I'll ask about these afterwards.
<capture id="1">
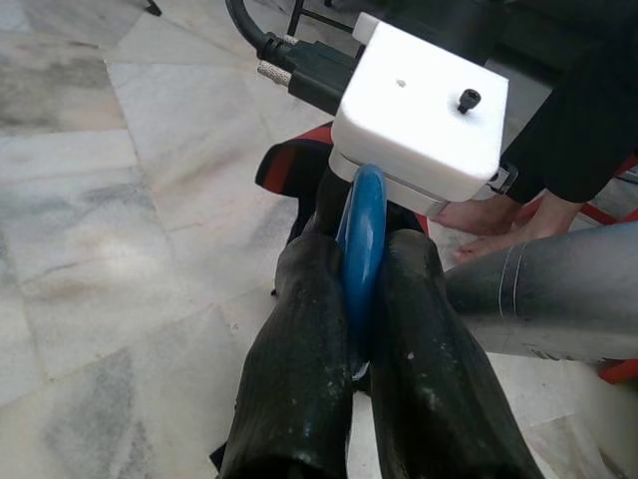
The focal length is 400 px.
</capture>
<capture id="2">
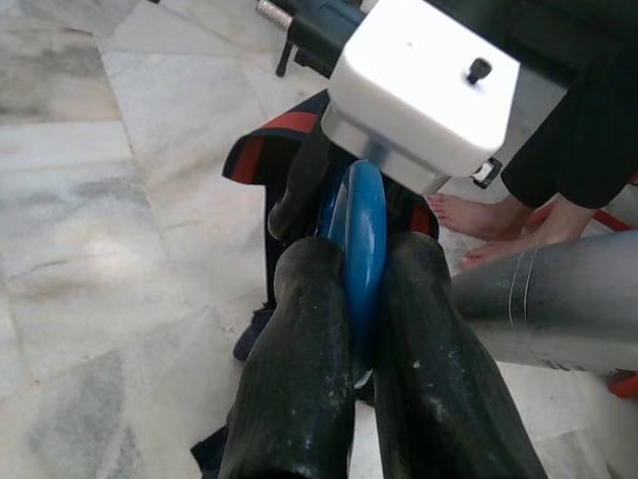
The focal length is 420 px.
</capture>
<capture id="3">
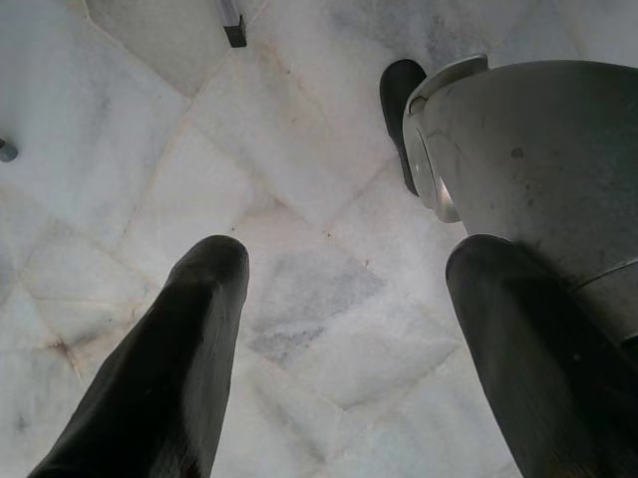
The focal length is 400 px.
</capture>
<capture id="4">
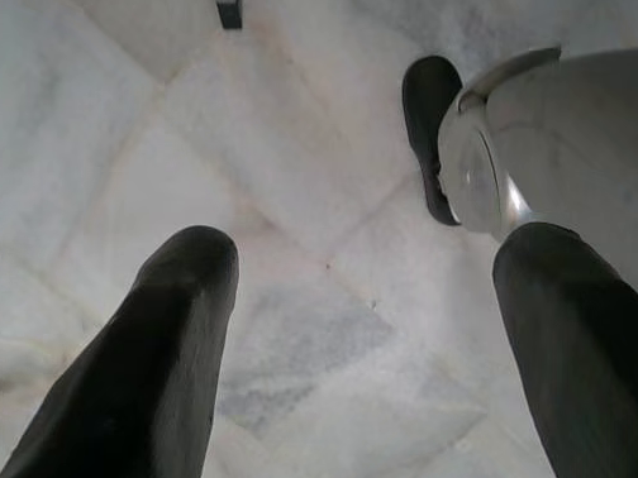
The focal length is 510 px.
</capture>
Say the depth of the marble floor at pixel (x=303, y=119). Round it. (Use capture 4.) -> 57 centimeters
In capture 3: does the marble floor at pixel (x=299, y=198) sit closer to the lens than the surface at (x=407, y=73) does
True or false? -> false
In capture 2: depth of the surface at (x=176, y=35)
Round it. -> 108 centimeters
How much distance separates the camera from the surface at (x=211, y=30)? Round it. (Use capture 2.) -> 111 centimeters
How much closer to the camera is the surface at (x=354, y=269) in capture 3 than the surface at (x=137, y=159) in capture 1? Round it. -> 26 centimeters
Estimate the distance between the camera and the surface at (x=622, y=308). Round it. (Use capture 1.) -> 22 centimeters
